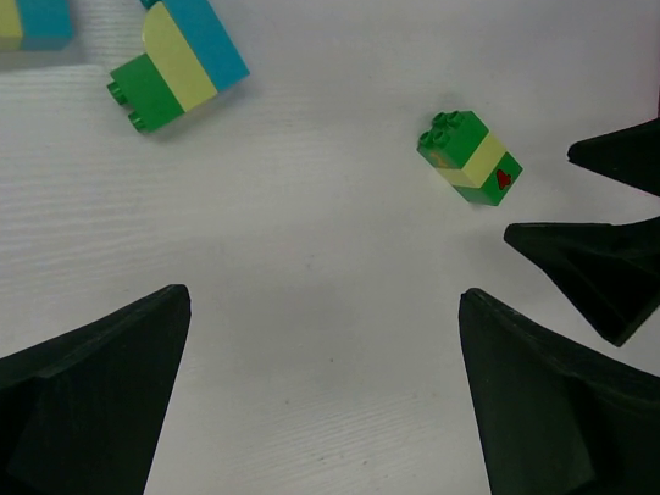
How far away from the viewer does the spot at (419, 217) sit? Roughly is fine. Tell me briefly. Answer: In this image, the depth of the spot at (419, 217) is roughly 32 cm.
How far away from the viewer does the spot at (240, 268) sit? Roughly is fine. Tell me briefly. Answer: In this image, the depth of the spot at (240, 268) is roughly 29 cm.
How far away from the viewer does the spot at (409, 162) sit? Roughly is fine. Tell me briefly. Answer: In this image, the depth of the spot at (409, 162) is roughly 31 cm.
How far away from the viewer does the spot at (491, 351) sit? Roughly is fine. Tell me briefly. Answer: In this image, the depth of the spot at (491, 351) is roughly 12 cm.
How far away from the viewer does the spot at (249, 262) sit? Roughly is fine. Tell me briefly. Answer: In this image, the depth of the spot at (249, 262) is roughly 29 cm.
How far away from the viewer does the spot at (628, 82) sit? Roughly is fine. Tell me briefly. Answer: In this image, the depth of the spot at (628, 82) is roughly 37 cm.
